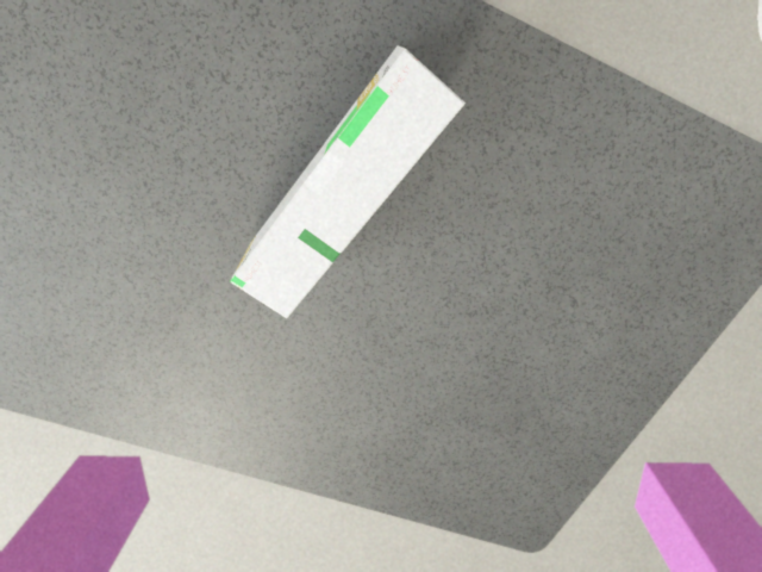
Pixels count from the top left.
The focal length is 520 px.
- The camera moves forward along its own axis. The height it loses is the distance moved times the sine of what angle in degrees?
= 64
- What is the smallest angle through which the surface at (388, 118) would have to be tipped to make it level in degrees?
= 0
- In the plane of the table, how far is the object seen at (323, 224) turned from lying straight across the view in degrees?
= 51
